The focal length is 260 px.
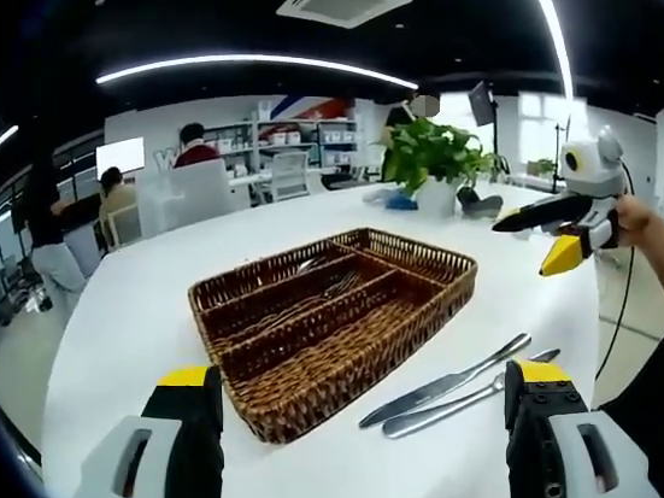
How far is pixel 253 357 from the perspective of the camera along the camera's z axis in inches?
8.85

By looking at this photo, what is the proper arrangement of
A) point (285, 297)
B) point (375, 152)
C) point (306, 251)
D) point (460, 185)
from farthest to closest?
1. point (375, 152)
2. point (460, 185)
3. point (306, 251)
4. point (285, 297)

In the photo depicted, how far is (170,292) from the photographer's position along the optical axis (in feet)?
1.356

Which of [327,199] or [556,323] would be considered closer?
[556,323]

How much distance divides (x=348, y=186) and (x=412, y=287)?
153.9cm

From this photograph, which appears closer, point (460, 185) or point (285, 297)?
point (285, 297)

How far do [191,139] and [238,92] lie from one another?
2.797 metres

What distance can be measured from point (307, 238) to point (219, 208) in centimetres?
62.6

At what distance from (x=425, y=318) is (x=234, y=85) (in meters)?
4.895

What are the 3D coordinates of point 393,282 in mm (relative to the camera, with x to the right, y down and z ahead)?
(82, 45, 334)

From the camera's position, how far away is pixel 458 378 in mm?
204

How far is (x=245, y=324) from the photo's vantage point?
303 millimetres

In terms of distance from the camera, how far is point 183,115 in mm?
3524

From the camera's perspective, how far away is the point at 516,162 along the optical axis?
11.369 feet

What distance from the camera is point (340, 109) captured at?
4764 mm

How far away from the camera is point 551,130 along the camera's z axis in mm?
2768

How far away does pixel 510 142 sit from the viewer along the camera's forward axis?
3.460 metres

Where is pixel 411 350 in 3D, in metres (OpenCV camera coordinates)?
(0.082, 0.106, 0.243)

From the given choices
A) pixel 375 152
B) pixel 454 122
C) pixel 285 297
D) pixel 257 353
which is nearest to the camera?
pixel 257 353

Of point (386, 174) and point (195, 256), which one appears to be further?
point (386, 174)

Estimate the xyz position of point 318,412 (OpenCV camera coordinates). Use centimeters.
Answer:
(-1.3, 13.2, 17.6)

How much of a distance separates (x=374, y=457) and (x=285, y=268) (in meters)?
0.320

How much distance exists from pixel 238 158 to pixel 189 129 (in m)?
2.581
